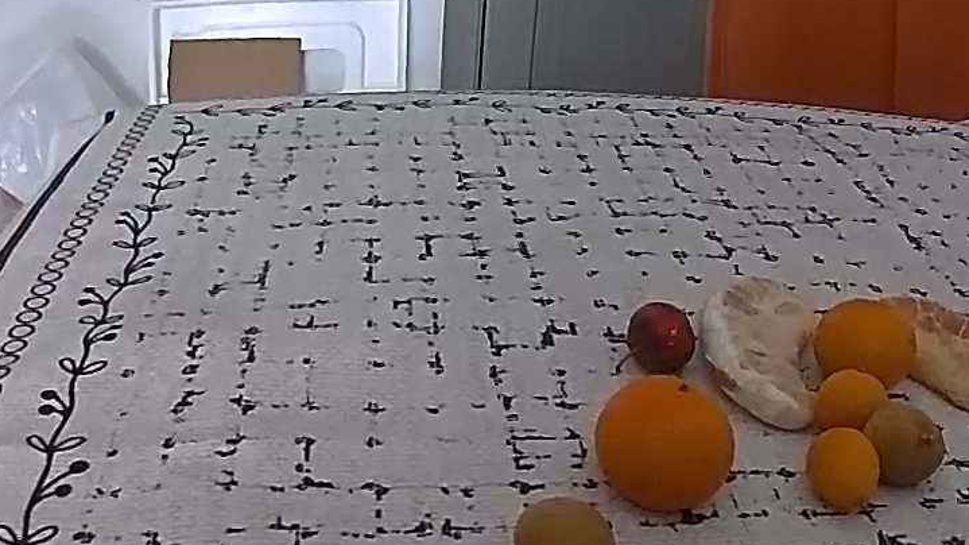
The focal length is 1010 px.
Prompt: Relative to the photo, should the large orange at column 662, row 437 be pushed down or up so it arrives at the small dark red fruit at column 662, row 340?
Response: Up.

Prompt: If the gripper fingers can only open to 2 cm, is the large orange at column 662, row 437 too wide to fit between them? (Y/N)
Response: Y.

